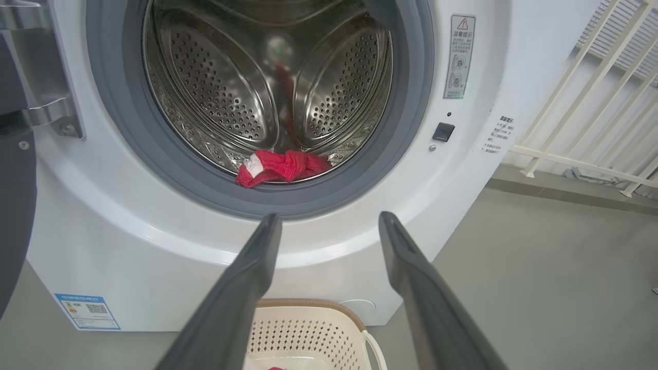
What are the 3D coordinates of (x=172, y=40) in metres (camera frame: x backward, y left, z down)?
(-0.428, 0.276, -0.247)

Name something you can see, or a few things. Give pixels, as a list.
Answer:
- metal door hinge [47,103]

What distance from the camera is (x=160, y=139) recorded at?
273mm

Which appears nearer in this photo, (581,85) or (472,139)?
(472,139)

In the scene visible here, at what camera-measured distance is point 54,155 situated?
0.237 metres

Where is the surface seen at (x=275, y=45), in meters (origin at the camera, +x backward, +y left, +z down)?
(-0.499, 0.108, -0.271)

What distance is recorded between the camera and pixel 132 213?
29.6cm

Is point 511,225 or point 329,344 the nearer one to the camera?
point 329,344

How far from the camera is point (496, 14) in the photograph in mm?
230

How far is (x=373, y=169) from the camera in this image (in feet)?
1.058

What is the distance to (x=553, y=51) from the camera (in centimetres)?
24.8

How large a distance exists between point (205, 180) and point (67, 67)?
166 millimetres

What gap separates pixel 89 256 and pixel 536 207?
1.676 m

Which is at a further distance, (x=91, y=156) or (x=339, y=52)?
(x=339, y=52)

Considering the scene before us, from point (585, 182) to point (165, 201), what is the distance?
228.8 cm

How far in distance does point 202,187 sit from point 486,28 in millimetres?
355

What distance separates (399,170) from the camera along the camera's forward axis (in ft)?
1.090

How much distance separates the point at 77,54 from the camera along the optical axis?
20.0cm
